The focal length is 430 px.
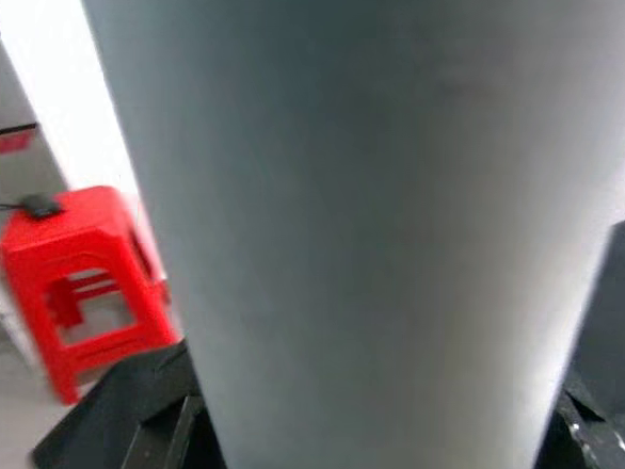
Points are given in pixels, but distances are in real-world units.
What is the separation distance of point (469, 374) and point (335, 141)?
0.104 feet

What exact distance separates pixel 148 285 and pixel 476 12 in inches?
44.08

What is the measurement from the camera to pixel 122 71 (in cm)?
4.5

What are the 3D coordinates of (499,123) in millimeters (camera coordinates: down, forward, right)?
(-10, 40, 18)

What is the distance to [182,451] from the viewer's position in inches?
2.44

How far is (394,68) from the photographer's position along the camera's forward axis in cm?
3.8

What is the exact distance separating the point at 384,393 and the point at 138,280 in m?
1.063

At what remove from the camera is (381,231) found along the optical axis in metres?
0.043

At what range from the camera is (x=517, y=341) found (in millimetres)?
50

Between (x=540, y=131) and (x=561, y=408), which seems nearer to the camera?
(x=540, y=131)

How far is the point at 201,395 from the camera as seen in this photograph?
6.7cm

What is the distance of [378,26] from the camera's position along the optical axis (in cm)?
3.6

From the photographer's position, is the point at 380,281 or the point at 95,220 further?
the point at 95,220

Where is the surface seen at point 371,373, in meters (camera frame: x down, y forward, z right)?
(0.016, 0.051, 0.007)

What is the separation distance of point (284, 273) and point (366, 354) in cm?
1.4

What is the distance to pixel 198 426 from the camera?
6.5 cm

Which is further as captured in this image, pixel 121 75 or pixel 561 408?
pixel 561 408
